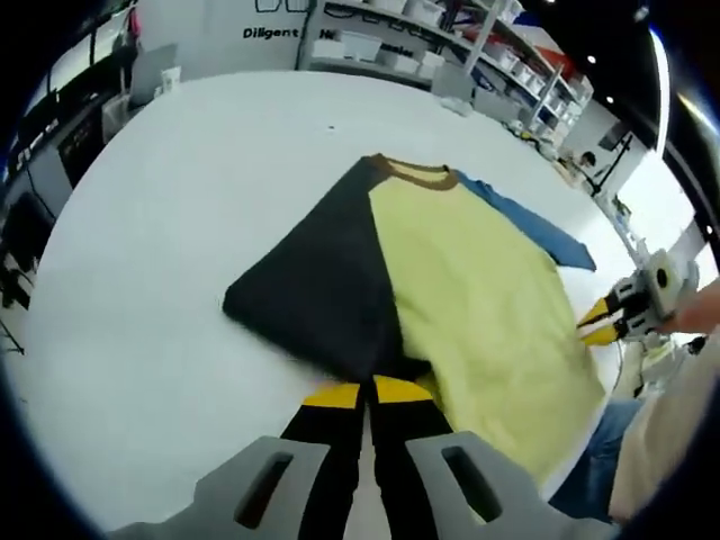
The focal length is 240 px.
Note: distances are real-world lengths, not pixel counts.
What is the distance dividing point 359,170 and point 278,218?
125 millimetres

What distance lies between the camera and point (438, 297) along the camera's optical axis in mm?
201

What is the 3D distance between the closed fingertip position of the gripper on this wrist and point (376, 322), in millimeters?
43

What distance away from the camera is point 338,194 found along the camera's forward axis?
0.240 m

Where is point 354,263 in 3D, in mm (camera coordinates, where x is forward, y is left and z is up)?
(190, 8, 5)

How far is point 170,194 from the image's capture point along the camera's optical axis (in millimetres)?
189

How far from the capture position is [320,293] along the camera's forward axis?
165mm

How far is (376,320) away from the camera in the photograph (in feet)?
0.541

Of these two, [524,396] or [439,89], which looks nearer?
[524,396]

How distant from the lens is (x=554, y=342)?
21.2 centimetres

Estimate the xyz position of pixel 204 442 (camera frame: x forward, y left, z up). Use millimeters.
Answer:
(95, 102, -109)

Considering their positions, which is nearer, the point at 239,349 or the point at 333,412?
the point at 333,412

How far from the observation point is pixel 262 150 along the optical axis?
26.5 centimetres

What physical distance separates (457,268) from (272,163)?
240 mm

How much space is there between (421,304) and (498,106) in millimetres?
1566

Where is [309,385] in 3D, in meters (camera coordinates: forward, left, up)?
(0.139, 0.035, -0.074)

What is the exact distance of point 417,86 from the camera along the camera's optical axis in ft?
6.501

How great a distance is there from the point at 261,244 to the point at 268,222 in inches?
1.05

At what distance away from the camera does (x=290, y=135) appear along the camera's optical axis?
0.299 meters

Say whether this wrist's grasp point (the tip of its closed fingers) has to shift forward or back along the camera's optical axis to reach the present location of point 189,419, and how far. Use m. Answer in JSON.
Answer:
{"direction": "back", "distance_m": 0.024}

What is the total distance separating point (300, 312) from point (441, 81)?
2.300 meters

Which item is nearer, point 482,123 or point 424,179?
point 424,179

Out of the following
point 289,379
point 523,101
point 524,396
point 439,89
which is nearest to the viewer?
point 289,379

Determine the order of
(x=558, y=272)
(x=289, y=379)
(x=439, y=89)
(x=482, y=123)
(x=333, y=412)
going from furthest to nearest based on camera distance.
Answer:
(x=439, y=89), (x=482, y=123), (x=558, y=272), (x=289, y=379), (x=333, y=412)

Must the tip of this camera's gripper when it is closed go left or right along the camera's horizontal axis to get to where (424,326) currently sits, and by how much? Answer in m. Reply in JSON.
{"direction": "right", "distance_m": 0.049}

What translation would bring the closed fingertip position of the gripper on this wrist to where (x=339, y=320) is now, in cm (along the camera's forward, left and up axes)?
(3.2, 1.4, 1.7)

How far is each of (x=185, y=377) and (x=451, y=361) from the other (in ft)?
0.641
